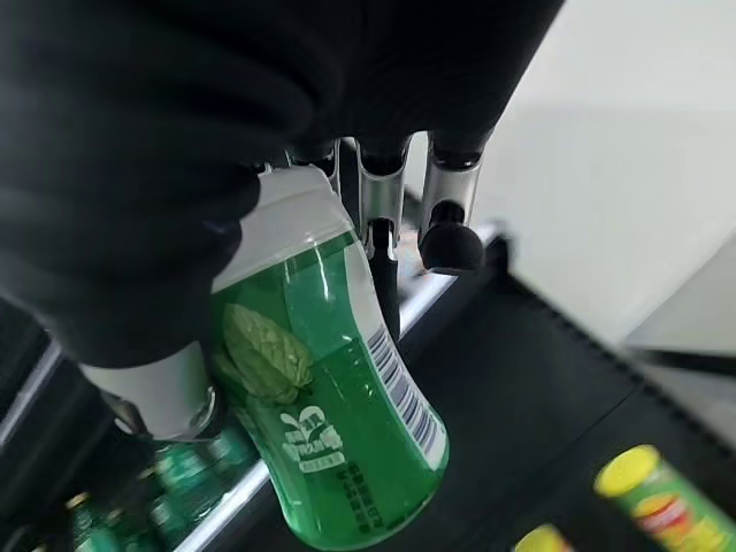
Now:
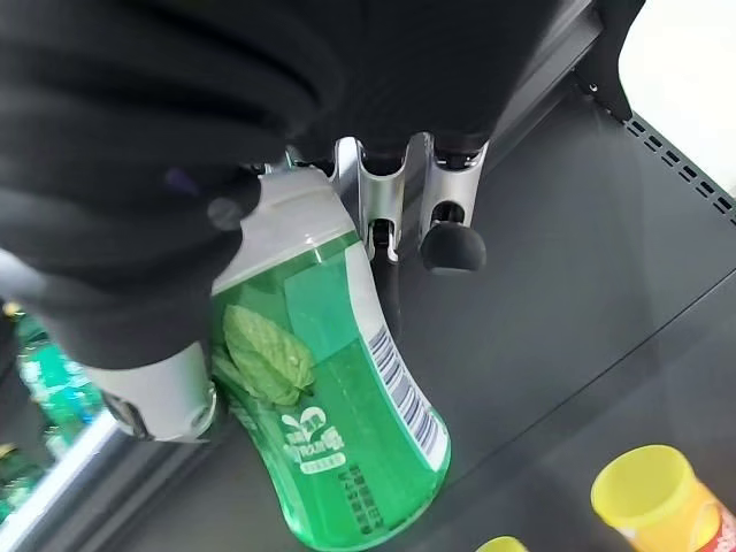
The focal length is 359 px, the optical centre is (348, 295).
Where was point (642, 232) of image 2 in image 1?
[549, 376]
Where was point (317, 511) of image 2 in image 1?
moved
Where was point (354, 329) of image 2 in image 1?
moved
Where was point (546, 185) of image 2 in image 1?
[482, 339]
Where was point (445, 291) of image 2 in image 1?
hidden
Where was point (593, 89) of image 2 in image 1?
[505, 281]
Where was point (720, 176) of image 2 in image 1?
[615, 330]
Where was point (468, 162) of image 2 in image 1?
on the gripper
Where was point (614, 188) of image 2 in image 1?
[527, 344]
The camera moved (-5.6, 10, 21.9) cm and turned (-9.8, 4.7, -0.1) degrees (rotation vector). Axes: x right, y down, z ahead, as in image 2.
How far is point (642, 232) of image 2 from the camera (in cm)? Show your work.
Match in image 1: (549, 376)
Lens distortion: small
Without the rotation = (549, 376) rotated by (9.8, -4.7, 0.1) degrees = (508, 312)
Disparity in x = 508 − 642 = -134 px
Pixels from centre = 508 − 348 = 160 px
Depth = (focal length × move right − pixels from centre × move ahead) ÷ disparity = (359 × (-5.6) − 160 × 21.9) ÷ (-134) = (-2010.4 − 3504) ÷ (-134) = -5514.4 ÷ (-134) = 41.2 cm
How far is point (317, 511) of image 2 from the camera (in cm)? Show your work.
Match in image 1: it moved, so can't triangulate
Depth by eye ≈ 10.0 cm
